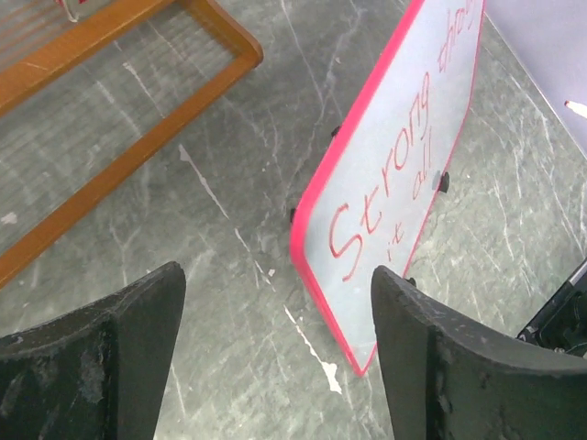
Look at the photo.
Input: Point x=160, y=233 is less than 0.2 metres from camera, true?
Output: no
Input: If I'm looking through this camera, how far away is point x=44, y=202?
Output: 0.381 metres
Input: What depth does the camera see point x=531, y=262 at?
Output: 0.570 metres
Input: How far are point x=160, y=233 and point x=531, y=262 from each other?
Output: 0.512 metres
Input: Give the 3D distance separating point x=6, y=280 and point x=44, y=202.
Output: 0.080 metres
Input: Of point x=175, y=24 and point x=6, y=280, which one is farther from the camera?
Output: point x=175, y=24
Input: What distance is point x=398, y=296 from the camera at?
Output: 0.109 metres
Input: is point x=197, y=280 closer than 0.8 metres to the camera
Output: yes
